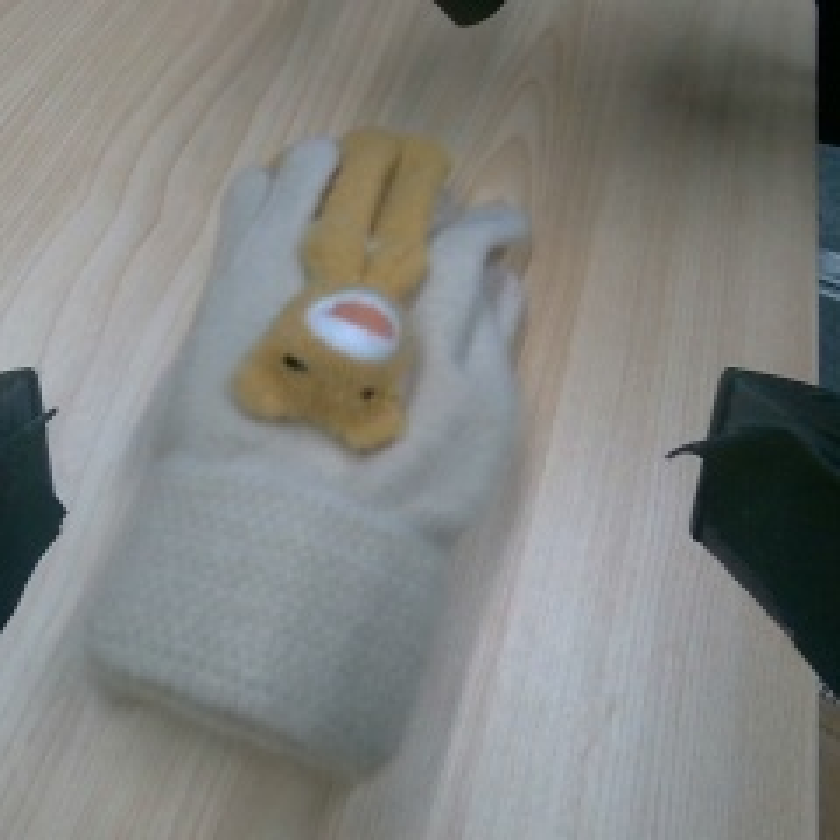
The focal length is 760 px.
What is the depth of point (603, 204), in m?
0.284
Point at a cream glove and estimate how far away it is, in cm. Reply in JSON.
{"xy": [267, 600], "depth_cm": 15.5}
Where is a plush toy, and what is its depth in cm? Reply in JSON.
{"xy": [323, 372], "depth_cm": 17.1}
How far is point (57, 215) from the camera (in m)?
0.259
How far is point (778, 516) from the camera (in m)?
0.081
